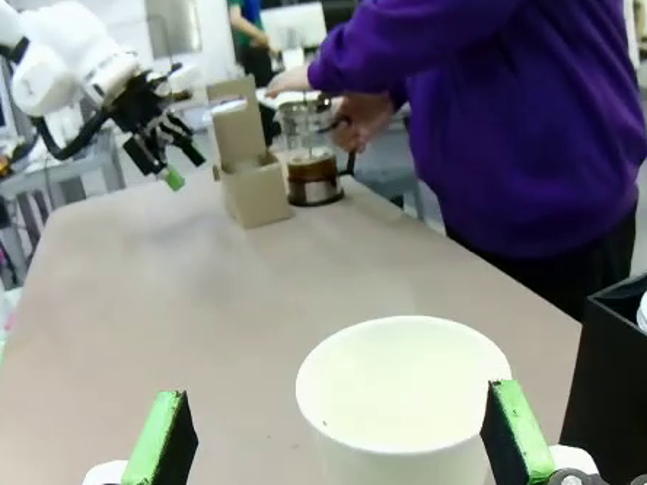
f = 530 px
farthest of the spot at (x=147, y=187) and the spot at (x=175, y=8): the spot at (x=175, y=8)
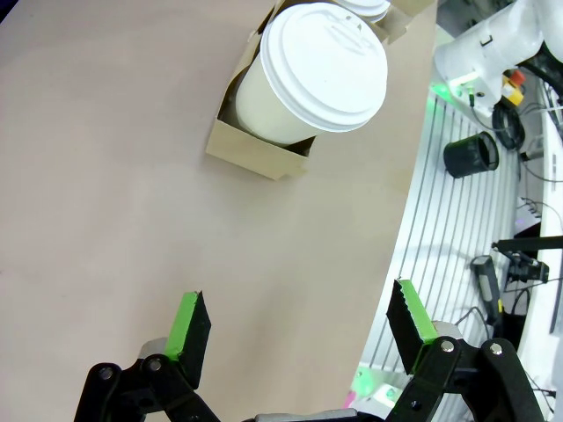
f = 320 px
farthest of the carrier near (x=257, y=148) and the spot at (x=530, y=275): the spot at (x=530, y=275)
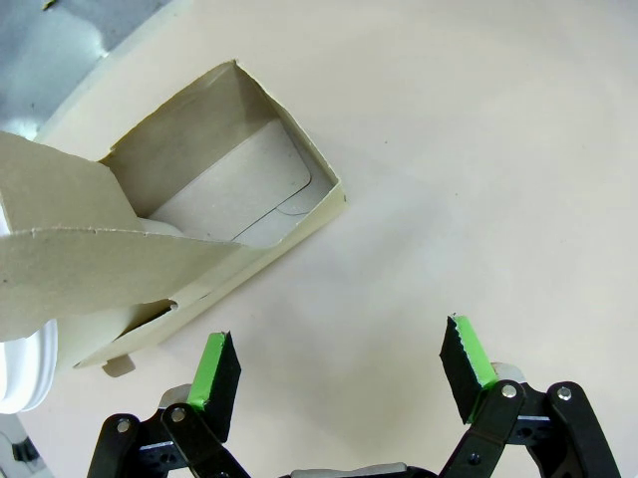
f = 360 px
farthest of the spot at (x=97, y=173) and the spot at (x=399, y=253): the spot at (x=399, y=253)
